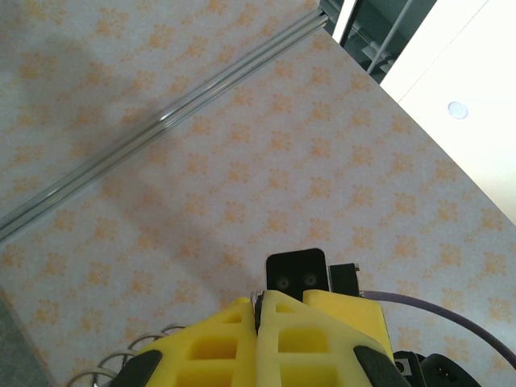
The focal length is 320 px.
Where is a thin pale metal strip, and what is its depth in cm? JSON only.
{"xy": [244, 68], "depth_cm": 75.3}
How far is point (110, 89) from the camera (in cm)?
56.6
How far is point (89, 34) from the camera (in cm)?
45.1
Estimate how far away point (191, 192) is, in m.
0.71
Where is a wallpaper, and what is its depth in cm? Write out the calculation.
Position in the image: (303, 159)
Opposite edges: (43, 217), (475, 185)
Span in pixels = sqrt((475 - 43)^2 + (217 - 185)^2) = 433 px
Real span: about 96.2 cm
Depth = focal length * real span / span in pixels = 320 * 96.2 / 433 = 71.1 cm
